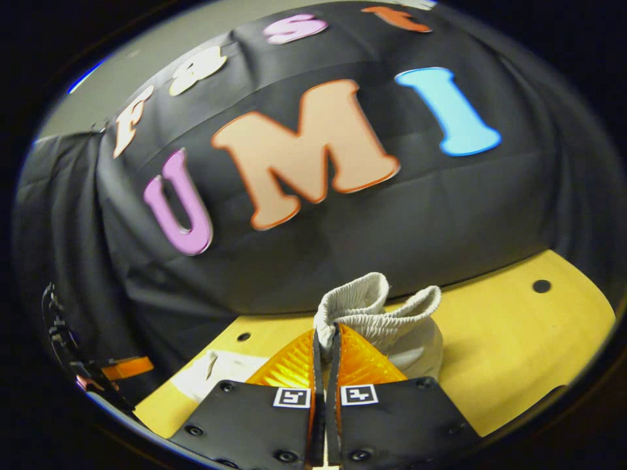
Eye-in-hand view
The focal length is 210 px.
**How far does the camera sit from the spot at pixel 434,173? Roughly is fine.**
39 cm

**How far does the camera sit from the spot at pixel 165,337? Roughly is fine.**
65 cm

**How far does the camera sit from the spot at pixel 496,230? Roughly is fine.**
38 cm

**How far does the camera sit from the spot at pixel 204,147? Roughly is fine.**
49 cm

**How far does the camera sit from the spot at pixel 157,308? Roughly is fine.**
61 cm

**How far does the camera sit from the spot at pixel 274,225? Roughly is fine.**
52 cm

